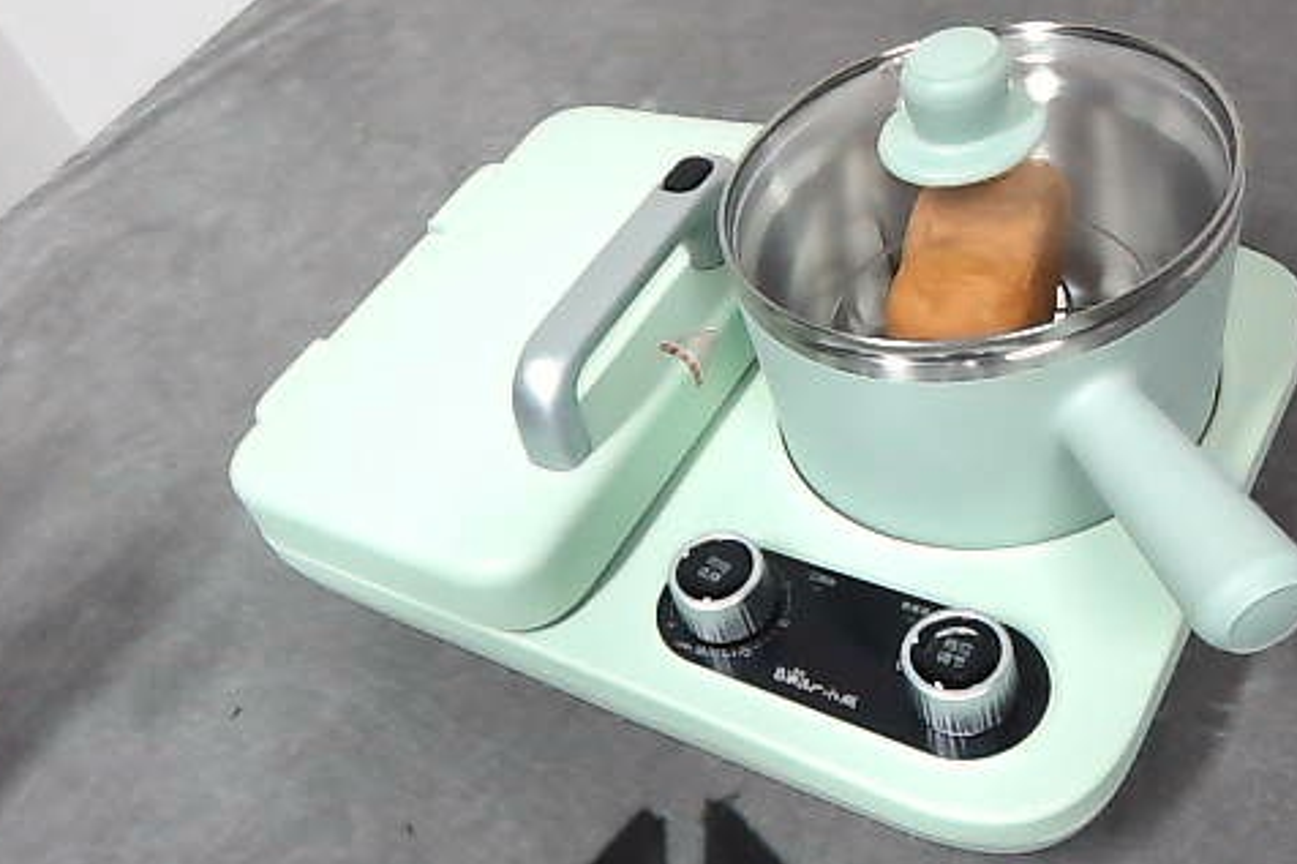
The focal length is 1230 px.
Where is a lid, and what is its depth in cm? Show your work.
Pixel: (944, 110)
Endpoints: (741, 282), (1235, 117)
Size in pixels = √((1235 - 741)² + (282 - 117)²) = 521 px
Actual size ≈ 15.5 cm
Depth = focal length × actual size / size in pixels = 1230 × 15.5 / 521 = 36.6 cm
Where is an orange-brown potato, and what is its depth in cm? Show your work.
Pixel: (979, 271)
Endpoints: (903, 250), (1061, 250)
Size in pixels = 1061 - 903 = 158 px
Actual size ≈ 4.9 cm
Depth = focal length × actual size / size in pixels = 1230 × 4.9 / 158 = 38.1 cm
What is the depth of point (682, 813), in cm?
43.8
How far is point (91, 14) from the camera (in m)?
1.29
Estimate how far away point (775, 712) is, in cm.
38.9
